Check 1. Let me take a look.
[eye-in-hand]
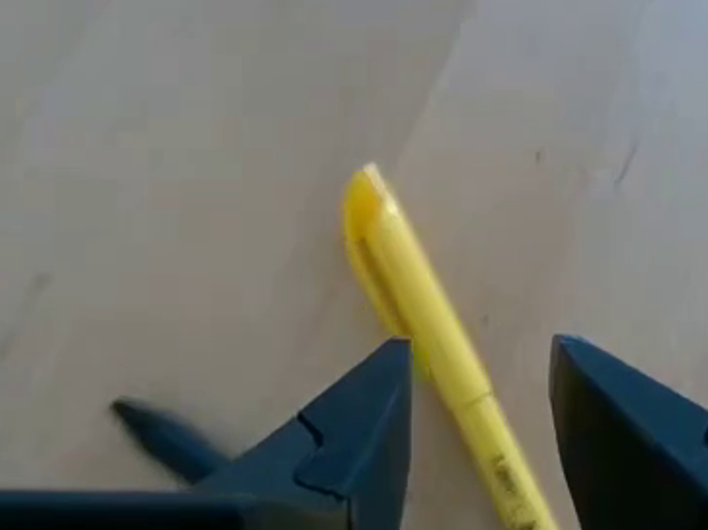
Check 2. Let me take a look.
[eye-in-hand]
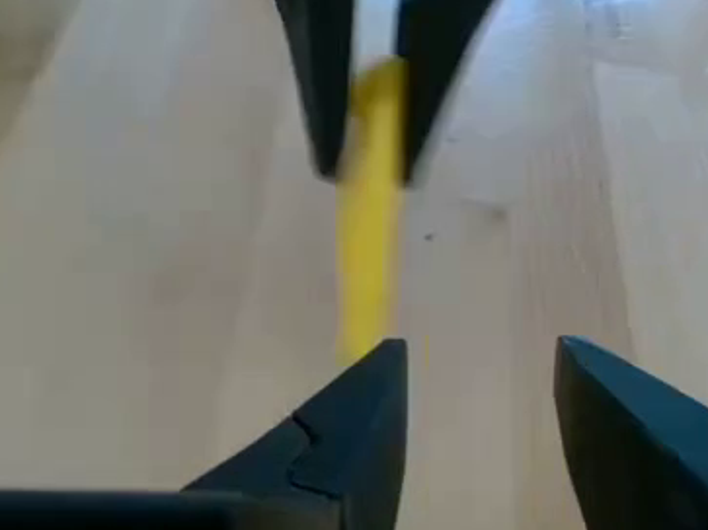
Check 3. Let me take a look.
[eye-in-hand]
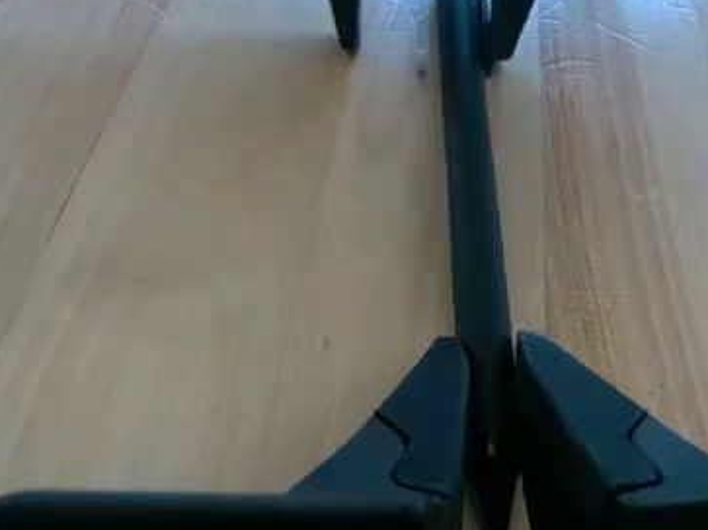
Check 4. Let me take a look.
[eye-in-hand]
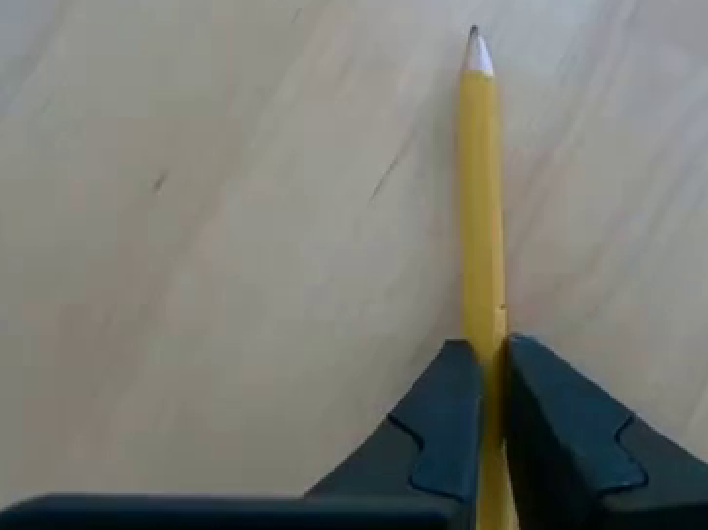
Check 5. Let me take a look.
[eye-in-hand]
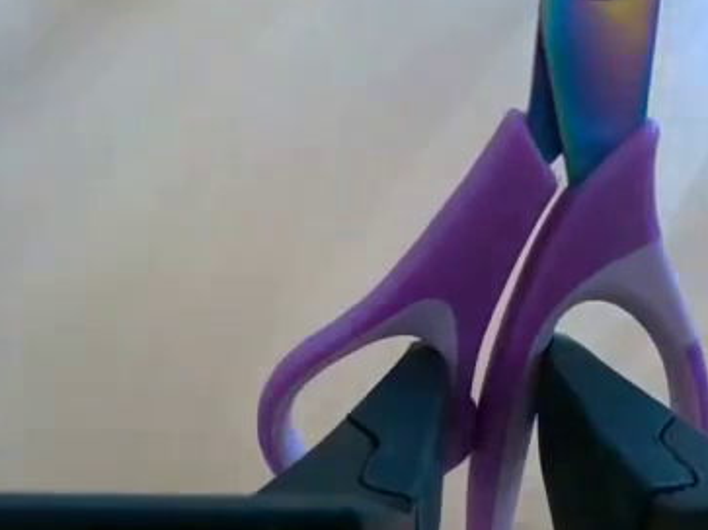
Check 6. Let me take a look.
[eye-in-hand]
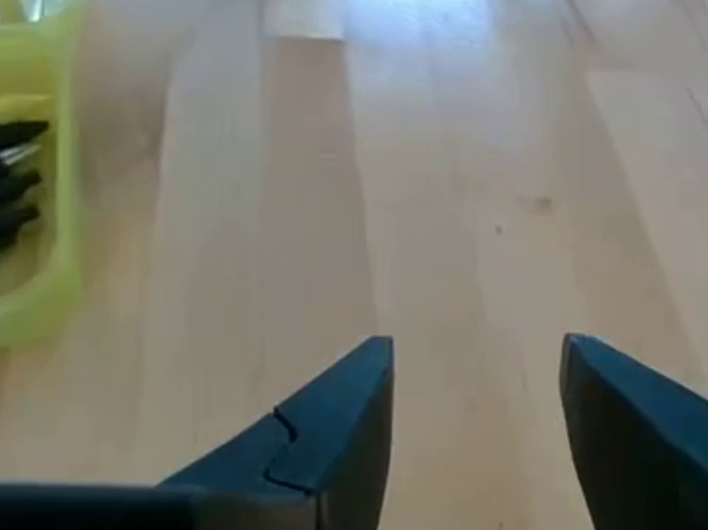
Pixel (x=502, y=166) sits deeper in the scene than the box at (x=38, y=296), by 2.9 inches.
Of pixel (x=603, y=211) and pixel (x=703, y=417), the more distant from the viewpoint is pixel (x=603, y=211).
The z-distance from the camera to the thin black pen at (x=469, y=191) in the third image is 4.5 inches.
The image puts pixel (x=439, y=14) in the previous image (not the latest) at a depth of 10.2 inches.
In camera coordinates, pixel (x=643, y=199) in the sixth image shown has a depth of 12.5 inches.
